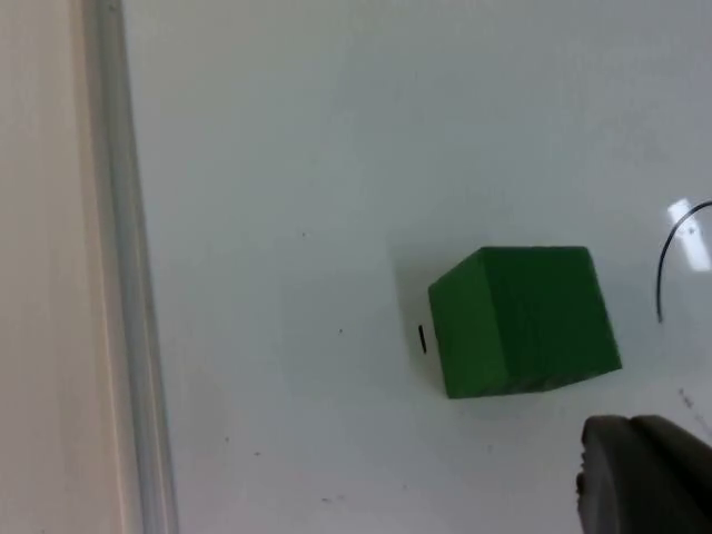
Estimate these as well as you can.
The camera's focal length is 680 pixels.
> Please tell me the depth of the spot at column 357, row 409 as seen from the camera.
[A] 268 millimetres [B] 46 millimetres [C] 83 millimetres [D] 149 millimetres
A
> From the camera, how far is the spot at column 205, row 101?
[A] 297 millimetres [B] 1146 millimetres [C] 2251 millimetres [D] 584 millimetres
A
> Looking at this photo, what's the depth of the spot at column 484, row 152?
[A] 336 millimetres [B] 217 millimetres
A
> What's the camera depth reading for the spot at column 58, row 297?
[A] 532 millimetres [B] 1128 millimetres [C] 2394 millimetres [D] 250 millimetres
D
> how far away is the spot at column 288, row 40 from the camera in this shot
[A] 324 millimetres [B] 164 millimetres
A
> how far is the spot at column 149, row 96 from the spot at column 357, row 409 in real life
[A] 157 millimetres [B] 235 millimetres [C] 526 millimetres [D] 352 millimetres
A
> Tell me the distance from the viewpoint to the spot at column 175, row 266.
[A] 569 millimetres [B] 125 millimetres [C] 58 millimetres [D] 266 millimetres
D
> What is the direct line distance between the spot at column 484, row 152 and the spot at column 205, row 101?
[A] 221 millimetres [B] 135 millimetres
B
